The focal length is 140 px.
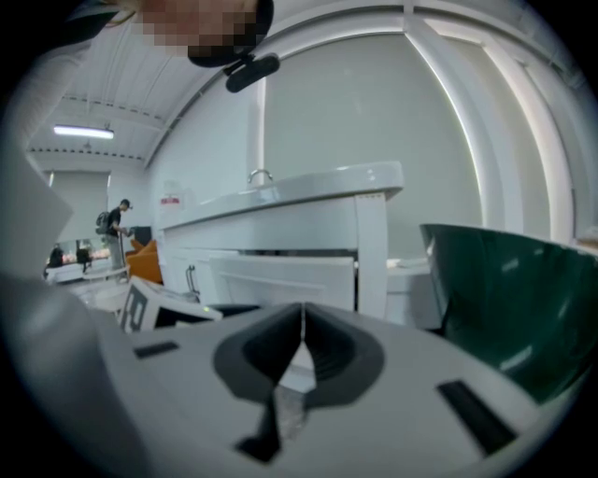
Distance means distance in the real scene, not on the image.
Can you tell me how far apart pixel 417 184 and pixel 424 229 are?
1.821 feet

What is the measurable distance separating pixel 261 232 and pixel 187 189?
1.71 metres

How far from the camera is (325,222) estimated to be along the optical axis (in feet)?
0.84

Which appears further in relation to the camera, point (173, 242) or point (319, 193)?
point (173, 242)

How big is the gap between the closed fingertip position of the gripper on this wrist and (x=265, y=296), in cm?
14.0

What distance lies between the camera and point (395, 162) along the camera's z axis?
7.77 inches

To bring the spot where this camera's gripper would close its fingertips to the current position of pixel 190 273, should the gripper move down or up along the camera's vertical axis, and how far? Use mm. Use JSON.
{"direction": "down", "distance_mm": 88}

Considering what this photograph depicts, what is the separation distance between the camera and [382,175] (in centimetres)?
20.6

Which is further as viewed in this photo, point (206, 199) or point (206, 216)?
point (206, 199)

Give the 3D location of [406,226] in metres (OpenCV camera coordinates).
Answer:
(0.627, -0.066, 0.721)

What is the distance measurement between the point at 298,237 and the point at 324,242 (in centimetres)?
5.4

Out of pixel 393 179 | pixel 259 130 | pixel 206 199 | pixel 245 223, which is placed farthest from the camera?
pixel 206 199

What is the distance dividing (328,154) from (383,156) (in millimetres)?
354

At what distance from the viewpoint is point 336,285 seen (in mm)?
170

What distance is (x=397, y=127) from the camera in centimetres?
64.8

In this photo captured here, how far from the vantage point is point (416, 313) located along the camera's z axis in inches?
22.73

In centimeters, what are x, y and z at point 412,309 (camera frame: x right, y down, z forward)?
(59.2, 38.5, 58.6)

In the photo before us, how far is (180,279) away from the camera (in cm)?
54.9

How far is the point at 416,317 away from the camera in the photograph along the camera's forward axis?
57.7 cm

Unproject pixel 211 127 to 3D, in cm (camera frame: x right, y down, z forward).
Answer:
(-93.1, -114.6, 109.3)

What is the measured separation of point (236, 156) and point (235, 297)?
1097 millimetres

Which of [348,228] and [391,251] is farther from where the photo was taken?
[391,251]

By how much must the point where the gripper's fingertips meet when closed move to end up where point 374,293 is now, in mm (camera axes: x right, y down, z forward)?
(141, 51, 126)

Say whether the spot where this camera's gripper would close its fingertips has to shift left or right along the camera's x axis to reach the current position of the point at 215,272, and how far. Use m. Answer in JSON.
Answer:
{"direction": "left", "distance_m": 0.177}

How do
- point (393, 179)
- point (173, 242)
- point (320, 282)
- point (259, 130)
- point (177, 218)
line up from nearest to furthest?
point (320, 282) < point (393, 179) < point (177, 218) < point (173, 242) < point (259, 130)

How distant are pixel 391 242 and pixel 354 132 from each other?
0.75 metres

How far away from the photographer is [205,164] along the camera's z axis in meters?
1.15
